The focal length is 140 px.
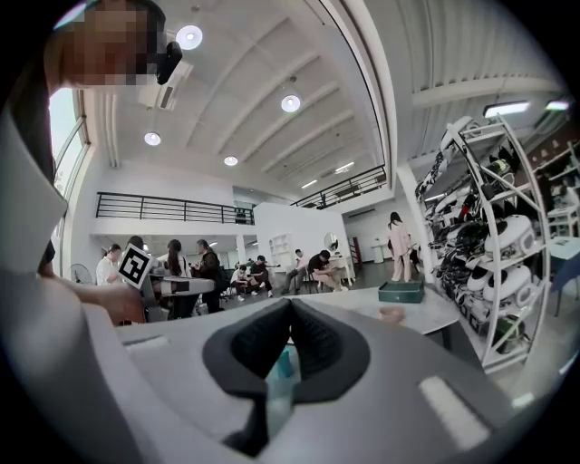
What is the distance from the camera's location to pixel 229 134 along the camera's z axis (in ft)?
15.86

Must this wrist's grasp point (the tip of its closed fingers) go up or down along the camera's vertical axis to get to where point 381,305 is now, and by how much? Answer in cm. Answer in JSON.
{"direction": "down", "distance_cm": 37.7}

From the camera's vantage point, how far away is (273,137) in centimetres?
580.3

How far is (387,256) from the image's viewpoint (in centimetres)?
522.7

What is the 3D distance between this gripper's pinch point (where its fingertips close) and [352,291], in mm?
1158

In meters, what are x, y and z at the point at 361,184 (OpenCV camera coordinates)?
(3.139, -2.029, 5.418)

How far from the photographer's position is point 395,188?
3537 millimetres

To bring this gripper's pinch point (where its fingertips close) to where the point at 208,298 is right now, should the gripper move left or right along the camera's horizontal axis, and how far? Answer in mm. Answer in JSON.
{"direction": "left", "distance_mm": 1274}

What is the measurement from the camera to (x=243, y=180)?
22.748 feet

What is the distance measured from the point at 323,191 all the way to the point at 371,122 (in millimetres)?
3836

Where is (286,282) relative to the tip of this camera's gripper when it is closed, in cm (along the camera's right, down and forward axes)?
(-7.9, 162.6, 416.6)

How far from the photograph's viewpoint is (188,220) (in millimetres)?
4485

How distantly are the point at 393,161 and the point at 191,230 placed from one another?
6462mm

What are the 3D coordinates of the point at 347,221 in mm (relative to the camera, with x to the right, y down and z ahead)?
(2816, -442, 6316)

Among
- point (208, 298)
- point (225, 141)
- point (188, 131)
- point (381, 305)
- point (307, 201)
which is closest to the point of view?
point (381, 305)

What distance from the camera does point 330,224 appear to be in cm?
430.9

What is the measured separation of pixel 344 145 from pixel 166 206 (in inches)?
353.21

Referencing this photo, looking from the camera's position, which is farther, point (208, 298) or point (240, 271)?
point (240, 271)

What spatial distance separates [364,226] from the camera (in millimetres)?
5840

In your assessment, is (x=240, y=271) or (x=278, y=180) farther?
(x=278, y=180)

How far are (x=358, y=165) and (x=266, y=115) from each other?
6.28 meters

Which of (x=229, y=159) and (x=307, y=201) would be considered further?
(x=307, y=201)

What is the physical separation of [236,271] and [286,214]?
9.281ft

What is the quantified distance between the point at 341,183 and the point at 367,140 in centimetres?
282.6

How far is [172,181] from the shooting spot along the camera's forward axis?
431.9cm

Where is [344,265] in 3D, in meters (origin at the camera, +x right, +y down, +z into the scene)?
(1.534, 0.955, 3.572)

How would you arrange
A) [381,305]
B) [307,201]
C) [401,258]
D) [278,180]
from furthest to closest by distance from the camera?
[278,180] → [307,201] → [401,258] → [381,305]
